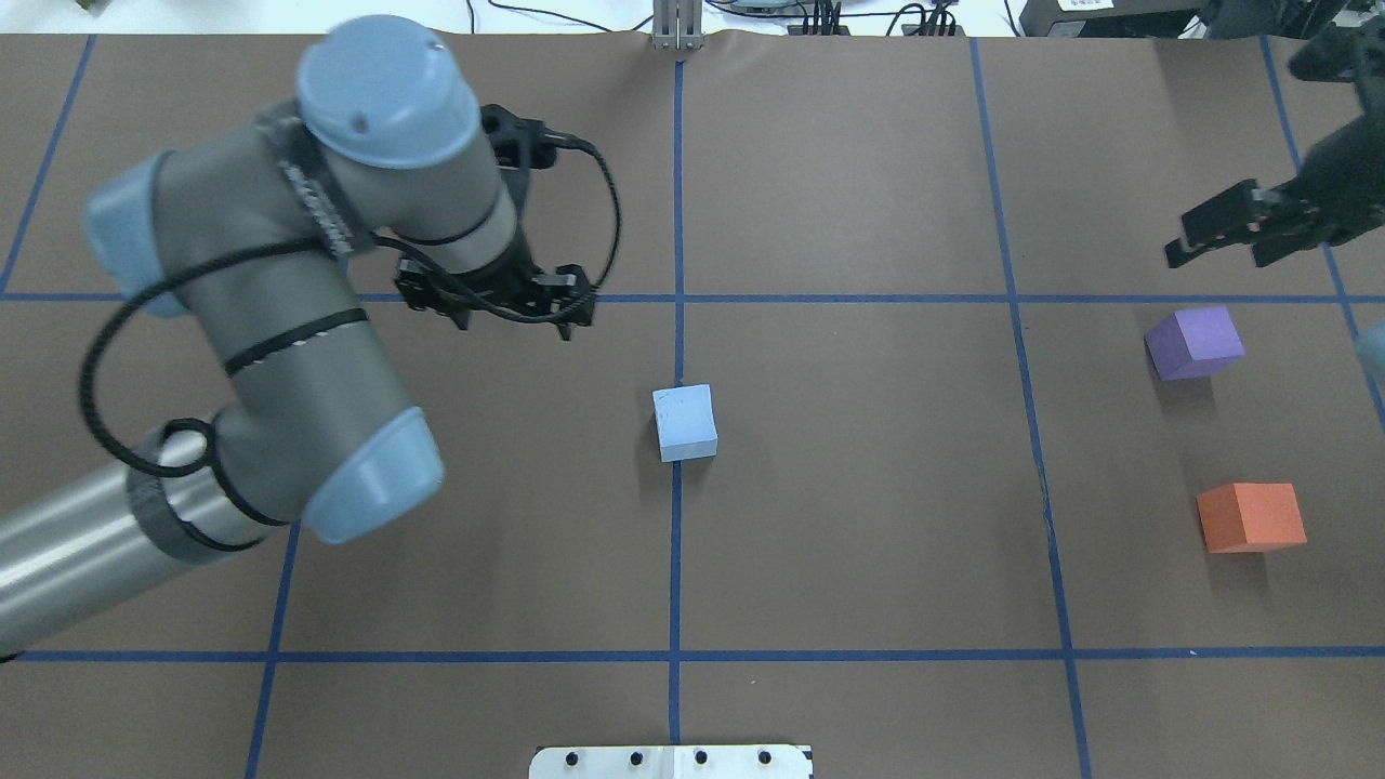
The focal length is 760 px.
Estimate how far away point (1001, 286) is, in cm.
90.6
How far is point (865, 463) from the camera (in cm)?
82.8
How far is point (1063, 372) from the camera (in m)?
0.87
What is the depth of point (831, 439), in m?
0.84
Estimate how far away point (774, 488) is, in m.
0.82
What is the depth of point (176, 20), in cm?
117.2
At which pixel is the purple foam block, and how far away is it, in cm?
(1190, 342), 82.2 cm
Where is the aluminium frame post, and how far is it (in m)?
(676, 25), 0.989 m
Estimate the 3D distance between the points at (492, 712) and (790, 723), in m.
0.29
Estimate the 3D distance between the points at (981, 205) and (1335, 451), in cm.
47.6
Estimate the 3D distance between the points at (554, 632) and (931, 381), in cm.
49.3
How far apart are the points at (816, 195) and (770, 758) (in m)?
0.64
